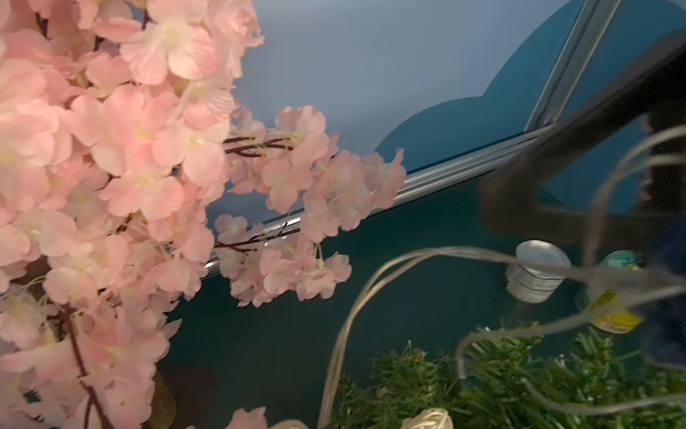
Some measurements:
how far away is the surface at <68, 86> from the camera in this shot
About 13.2 cm
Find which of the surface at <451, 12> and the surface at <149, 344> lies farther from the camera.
The surface at <451, 12>
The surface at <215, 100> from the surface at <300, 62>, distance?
About 36.7 cm
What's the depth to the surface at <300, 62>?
About 48.5 cm
